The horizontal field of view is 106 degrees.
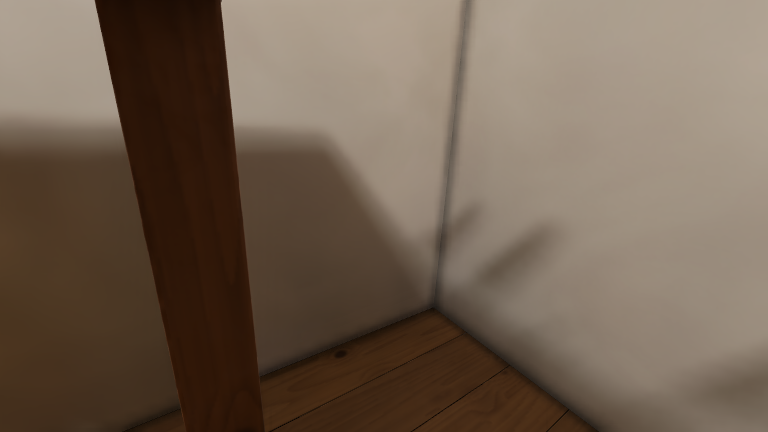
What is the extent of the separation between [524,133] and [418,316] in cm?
59.2

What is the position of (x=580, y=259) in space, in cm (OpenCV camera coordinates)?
(37.9, 8.4, 56.2)

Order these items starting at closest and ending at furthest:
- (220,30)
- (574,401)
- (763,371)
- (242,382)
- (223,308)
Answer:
(220,30) < (223,308) < (242,382) < (763,371) < (574,401)

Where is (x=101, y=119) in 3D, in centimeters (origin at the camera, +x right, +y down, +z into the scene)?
(-39.8, -13.6, 41.0)

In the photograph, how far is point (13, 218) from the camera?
39.0cm

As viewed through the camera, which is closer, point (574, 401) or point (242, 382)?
point (242, 382)

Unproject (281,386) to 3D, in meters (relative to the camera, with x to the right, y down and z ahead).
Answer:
(-0.225, 0.375, 0.639)

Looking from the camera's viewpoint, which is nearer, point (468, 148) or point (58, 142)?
point (58, 142)

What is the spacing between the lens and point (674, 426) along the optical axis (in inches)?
18.73

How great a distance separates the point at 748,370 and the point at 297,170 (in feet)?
2.504

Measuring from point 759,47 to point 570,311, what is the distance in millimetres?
471

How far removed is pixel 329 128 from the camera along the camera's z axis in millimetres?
596

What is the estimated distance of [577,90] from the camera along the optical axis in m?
0.530

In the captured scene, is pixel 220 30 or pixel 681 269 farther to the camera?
pixel 681 269

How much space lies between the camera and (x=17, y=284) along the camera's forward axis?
1.339 ft

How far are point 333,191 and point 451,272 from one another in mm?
439

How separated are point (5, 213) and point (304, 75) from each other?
0.464 m

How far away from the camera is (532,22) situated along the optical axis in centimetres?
58.0

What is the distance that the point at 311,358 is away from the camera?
2.360 ft

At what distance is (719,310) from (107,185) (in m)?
0.910

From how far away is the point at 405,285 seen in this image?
84.8cm

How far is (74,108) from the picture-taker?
0.393m

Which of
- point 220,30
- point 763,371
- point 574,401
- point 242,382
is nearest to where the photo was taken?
point 220,30
